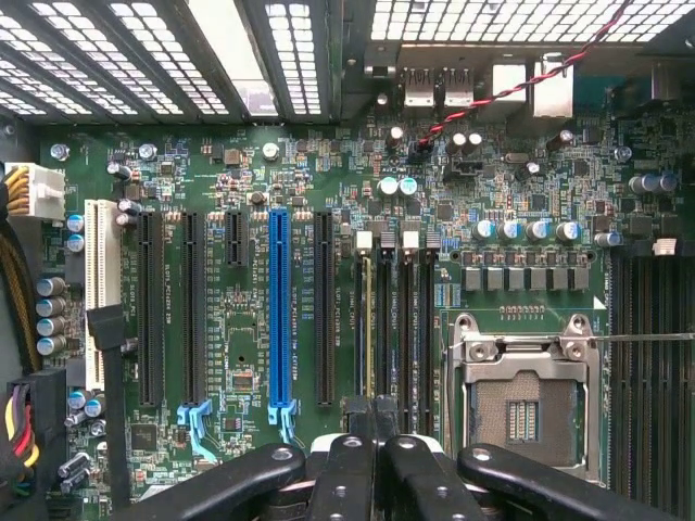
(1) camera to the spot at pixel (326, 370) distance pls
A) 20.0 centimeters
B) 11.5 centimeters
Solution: A) 20.0 centimeters
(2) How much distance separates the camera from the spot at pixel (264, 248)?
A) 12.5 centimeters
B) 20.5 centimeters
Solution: B) 20.5 centimeters
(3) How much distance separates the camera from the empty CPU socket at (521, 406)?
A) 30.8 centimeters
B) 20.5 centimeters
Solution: B) 20.5 centimeters
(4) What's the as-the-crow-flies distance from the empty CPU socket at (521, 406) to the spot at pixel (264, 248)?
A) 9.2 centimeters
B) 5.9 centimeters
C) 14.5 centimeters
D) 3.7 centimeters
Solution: C) 14.5 centimeters
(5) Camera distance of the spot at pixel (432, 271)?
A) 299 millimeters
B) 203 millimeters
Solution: B) 203 millimeters
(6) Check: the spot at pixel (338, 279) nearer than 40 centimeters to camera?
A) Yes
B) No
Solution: A) Yes
